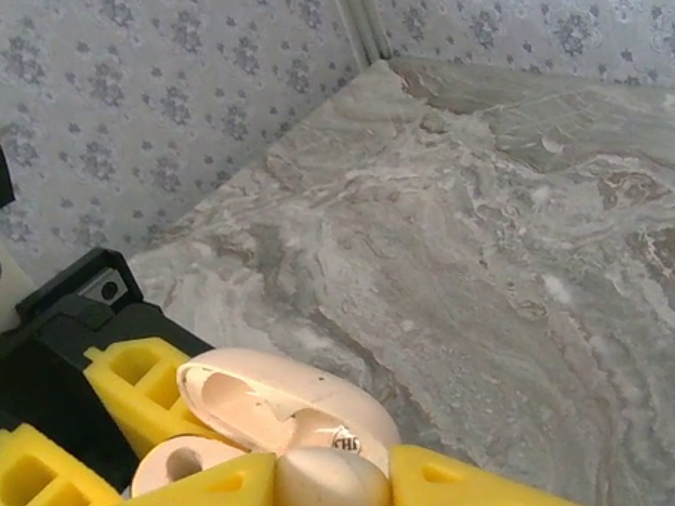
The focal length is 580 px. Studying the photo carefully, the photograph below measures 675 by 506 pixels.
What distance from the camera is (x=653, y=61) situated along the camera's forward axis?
1.880 feet

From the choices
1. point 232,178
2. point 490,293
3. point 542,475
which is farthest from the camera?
point 232,178

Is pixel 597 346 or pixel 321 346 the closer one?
pixel 597 346

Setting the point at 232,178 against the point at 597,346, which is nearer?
the point at 597,346

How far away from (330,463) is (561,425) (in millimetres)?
314

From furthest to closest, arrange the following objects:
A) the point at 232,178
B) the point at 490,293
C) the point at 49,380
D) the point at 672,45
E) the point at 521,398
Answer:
the point at 232,178 > the point at 672,45 > the point at 490,293 > the point at 521,398 > the point at 49,380

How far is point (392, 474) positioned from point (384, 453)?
0.085 ft

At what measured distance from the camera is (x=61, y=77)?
61.7cm

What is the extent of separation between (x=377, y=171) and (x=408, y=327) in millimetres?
223

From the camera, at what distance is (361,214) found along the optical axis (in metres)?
0.579

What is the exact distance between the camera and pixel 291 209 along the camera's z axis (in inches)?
24.75

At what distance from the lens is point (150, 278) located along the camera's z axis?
63.0 centimetres

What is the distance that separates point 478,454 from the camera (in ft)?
1.182

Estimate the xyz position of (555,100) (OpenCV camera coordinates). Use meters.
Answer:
(0.225, -0.158, 0.603)

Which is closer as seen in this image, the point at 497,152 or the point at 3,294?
the point at 3,294

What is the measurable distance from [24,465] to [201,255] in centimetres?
50.8

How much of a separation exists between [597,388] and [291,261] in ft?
0.979

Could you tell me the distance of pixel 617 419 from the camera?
34.6cm

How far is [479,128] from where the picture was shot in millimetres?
615

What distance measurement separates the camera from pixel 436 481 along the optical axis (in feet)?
0.262

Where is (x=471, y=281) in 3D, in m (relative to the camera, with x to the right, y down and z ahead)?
(0.107, 0.023, 0.466)

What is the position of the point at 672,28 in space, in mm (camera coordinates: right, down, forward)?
(310, -207, 538)

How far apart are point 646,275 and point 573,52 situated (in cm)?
32.2
